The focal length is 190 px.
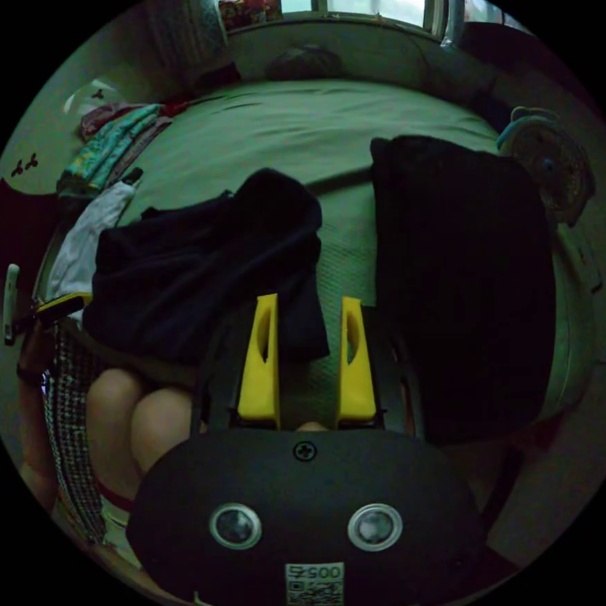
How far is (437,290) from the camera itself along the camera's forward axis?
0.454 feet

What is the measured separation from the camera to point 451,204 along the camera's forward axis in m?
0.141

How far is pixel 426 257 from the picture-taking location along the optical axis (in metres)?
0.148

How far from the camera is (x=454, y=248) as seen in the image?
13.4 centimetres

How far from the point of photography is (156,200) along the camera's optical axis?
35.1cm

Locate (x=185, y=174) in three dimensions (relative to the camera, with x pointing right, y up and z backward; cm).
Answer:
(-29.4, 31.5, -36.9)

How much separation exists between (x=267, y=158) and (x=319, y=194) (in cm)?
17.8

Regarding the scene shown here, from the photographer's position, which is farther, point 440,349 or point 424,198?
point 424,198

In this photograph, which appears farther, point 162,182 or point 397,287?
point 162,182

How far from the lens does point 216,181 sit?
0.345 meters

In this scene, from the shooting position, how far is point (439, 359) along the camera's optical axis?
129 mm

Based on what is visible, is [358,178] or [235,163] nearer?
[358,178]

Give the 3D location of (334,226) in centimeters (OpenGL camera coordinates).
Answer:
(4.8, 11.7, -27.9)

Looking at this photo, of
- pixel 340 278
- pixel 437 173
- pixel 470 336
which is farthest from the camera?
pixel 340 278

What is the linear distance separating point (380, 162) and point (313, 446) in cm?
30.3

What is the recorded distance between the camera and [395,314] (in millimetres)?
160

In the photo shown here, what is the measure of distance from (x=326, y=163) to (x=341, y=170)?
0.210ft

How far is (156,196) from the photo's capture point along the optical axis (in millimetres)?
357

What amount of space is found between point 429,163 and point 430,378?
232 mm

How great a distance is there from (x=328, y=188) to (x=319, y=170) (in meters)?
0.068

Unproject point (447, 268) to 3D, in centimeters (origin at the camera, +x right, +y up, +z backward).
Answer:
(12.2, 3.0, -13.6)

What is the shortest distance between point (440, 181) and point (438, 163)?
36mm

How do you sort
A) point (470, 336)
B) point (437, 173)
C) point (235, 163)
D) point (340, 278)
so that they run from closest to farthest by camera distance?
point (470, 336) < point (437, 173) < point (340, 278) < point (235, 163)
